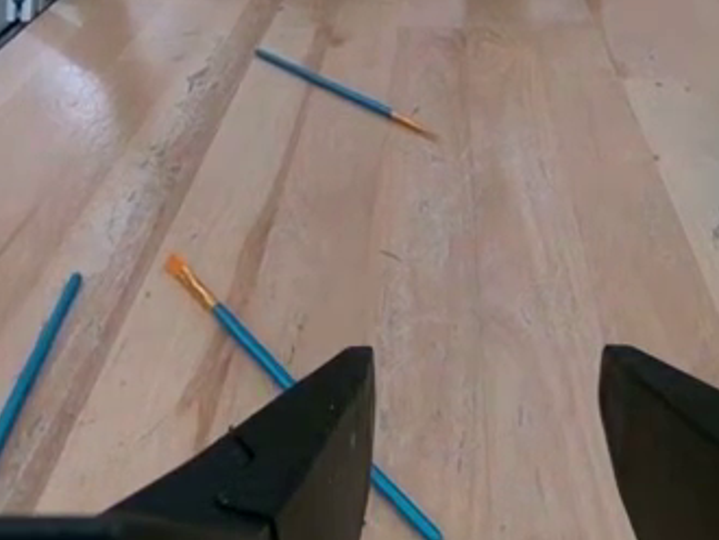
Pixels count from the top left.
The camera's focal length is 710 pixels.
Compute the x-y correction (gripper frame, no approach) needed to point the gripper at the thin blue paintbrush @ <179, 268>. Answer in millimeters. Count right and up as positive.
(-114, -57)
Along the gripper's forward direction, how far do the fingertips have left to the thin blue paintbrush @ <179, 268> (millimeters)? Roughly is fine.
184
